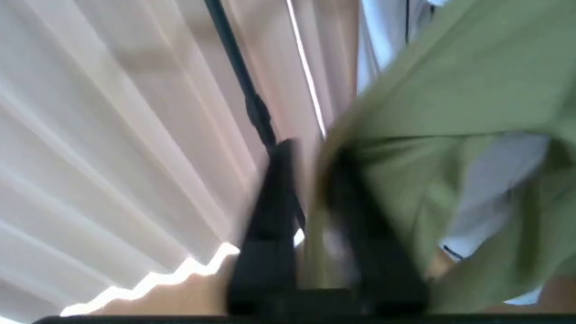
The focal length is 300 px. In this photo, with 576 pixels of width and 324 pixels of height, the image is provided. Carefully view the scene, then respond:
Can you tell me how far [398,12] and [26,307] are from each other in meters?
1.551

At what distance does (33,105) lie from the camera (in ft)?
1.983

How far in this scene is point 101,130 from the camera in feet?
2.215

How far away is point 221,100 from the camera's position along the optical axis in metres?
0.675

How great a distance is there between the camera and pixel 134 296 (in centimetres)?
118.4

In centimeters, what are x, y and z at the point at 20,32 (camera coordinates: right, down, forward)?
(-47.4, -22.9, 51.5)

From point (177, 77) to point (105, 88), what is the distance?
0.153 m

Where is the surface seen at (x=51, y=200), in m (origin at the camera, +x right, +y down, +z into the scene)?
(-0.640, 0.105, 0.787)

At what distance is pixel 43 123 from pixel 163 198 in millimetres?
343

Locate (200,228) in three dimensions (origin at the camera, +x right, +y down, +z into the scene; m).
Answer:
(-0.296, 0.224, 1.001)

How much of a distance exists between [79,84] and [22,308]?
3.462 feet

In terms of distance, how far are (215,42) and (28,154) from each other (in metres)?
0.518

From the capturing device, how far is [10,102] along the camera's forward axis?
23.32 inches

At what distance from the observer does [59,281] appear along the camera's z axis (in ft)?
3.496

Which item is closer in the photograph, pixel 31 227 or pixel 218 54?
pixel 218 54

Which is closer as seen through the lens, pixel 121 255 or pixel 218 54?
pixel 218 54

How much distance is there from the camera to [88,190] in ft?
2.581

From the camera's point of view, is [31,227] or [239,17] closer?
[239,17]

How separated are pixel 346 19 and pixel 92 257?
108.9 centimetres

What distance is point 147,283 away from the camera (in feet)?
3.879

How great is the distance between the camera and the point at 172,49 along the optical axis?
0.576 meters
